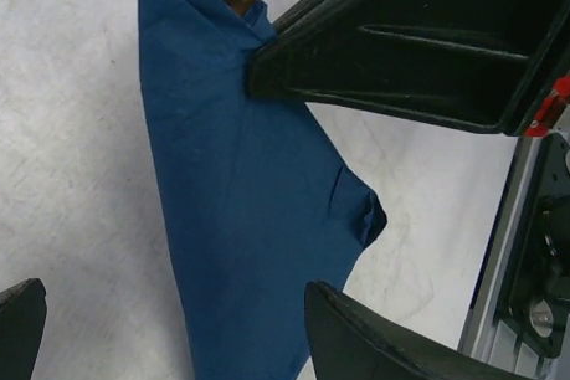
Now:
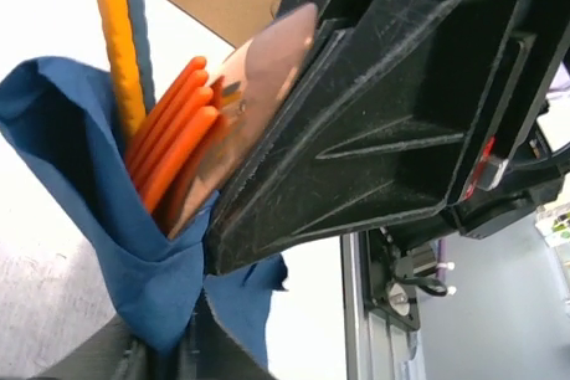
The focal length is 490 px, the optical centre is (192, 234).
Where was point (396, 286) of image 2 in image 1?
[543, 303]
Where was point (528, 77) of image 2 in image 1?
moved
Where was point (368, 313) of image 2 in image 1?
[498, 320]
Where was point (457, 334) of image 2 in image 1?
out of view
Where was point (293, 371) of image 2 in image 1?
hidden
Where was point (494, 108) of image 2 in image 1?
moved
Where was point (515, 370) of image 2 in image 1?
out of view
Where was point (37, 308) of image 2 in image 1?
hidden
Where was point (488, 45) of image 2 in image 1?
moved
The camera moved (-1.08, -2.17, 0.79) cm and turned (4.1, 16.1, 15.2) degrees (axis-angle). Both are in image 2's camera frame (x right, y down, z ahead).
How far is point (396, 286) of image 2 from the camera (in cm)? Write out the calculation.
Same point in image 1: (543, 303)
Lens distortion: small
With the camera's turn undone = (543, 303) rotated by (-4.1, -16.1, -15.2) degrees = (377, 261)
Shift in y = 261 - 286 = -25 px
Pixels from centre = 261 - 234 = 27 px
Depth = (focal length * move down - pixels from centre * move ahead) / shift = (490 * (-2.17) - 27 * 0.79) / (-25) = (-1063.3 - 21.33) / (-25) = -1084.63 / (-25) = 43.4 cm
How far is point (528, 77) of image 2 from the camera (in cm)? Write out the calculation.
Same point in image 1: it moved, so can't triangulate
Estimated depth: about 13.2 cm
